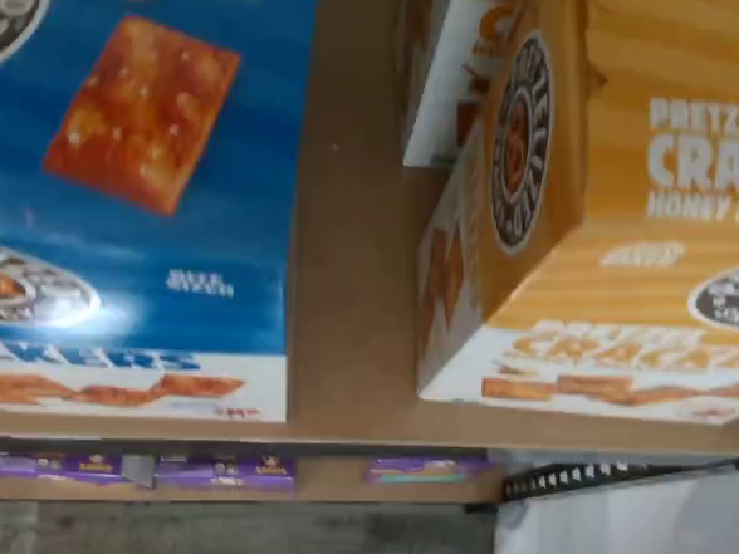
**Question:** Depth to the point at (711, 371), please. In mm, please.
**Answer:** 254 mm or so.

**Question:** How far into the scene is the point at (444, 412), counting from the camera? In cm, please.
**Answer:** Around 34.3 cm.

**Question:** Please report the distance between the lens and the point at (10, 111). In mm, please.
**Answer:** Depth: 137 mm.

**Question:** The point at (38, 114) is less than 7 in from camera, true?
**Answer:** Yes

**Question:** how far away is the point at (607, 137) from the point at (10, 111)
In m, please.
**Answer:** Around 0.111 m, point to point.

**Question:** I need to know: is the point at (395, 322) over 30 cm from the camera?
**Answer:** Yes

